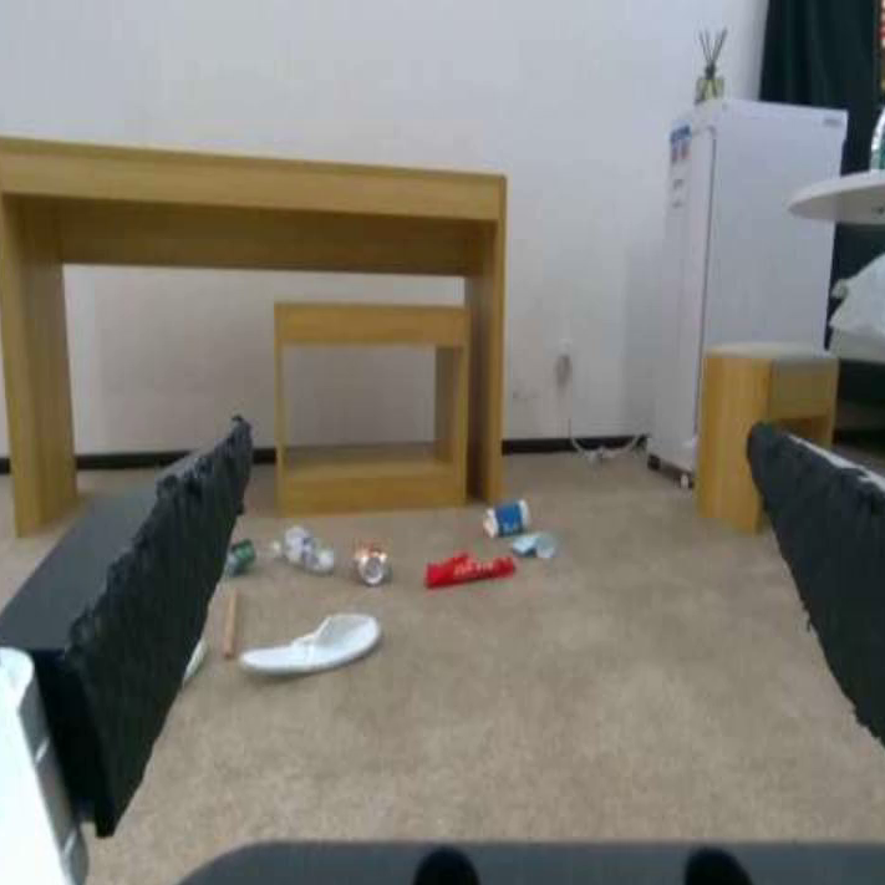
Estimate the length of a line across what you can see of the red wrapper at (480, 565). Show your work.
Actual size ~ 21.4 cm
Edge pixels: (425, 574), (512, 560)
Size in pixels = sqrt((512 - 425)**2 + (574 - 560)**2) = 88 px
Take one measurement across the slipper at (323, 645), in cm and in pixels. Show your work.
Actual size ~ 22.9 cm
Edge pixels: (259, 673), (377, 623)
Size in pixels = sqrt((377 - 259)**2 + (673 - 623)**2) = 128 px
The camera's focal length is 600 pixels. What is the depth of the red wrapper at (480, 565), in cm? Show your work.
Distance = focal length * actual size / size in pixels = 600 * 21.4 / 88 = 145.9 cm
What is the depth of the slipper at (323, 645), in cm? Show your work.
Distance = focal length * actual size / size in pixels = 600 * 22.9 / 128 = 107.3 cm
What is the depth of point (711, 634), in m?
1.212
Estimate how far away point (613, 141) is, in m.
2.499
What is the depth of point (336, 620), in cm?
112.0
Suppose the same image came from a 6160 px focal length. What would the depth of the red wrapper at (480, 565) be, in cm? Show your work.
Distance = focal length * actual size / size in pixels = 6160 * 21.4 / 88 = 1498.0 cm
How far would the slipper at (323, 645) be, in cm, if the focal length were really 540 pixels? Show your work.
Distance = focal length * actual size / size in pixels = 540 * 22.9 / 128 = 96.6 cm
